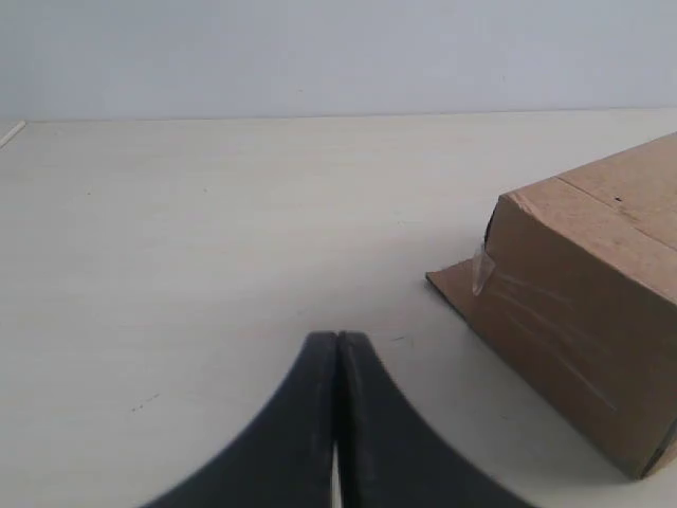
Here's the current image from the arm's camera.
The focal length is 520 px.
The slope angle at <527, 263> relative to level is 85 deg.
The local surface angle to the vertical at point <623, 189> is 89 deg.
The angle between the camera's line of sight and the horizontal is 38 deg.
